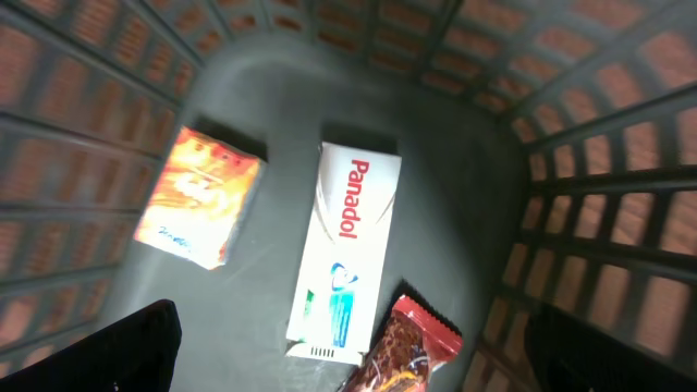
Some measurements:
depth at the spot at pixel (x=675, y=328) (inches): 5
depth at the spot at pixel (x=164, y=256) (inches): 9
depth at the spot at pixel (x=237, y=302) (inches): 9
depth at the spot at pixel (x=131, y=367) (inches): 3
